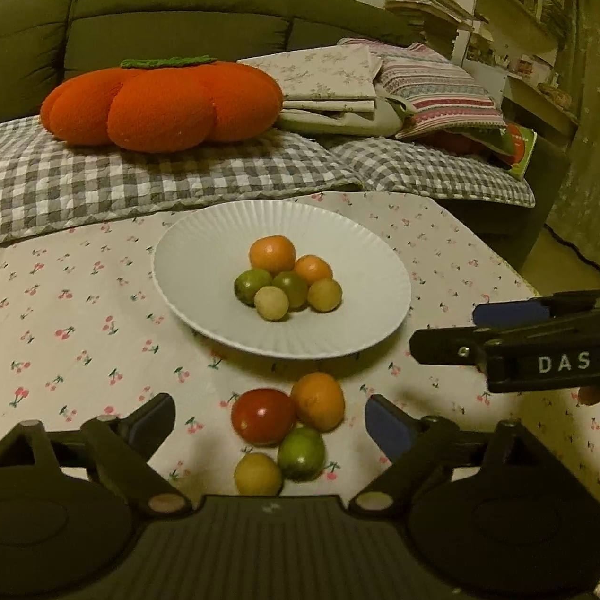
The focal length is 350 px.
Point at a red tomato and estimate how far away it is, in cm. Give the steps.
Location: (263, 417)
Endpoints: (238, 397), (287, 434)
Size in the image = √((287 - 238)² + (434 - 397)²) = 61 px
Physical size ≈ 3.5 cm
Depth = focal length × physical size / size in the image = 350 × 3.5 / 61 = 20.1 cm
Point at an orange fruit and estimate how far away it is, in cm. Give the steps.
Location: (317, 401)
Endpoints: (309, 373), (331, 431)
Size in the image = √((331 - 309)² + (431 - 373)²) = 62 px
Physical size ≈ 3.9 cm
Depth = focal length × physical size / size in the image = 350 × 3.9 / 62 = 22.0 cm
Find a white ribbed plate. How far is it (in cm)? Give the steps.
Location: (199, 264)
Endpoints: (154, 252), (409, 307)
Size in the image = √((409 - 154)² + (307 - 252)²) = 261 px
Physical size ≈ 20.4 cm
Depth = focal length × physical size / size in the image = 350 × 20.4 / 261 = 27.4 cm
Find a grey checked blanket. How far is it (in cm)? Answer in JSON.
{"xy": [86, 183], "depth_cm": 34.6}
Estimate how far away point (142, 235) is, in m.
0.349
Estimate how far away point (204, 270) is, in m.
0.290
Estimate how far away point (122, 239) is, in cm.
34.3
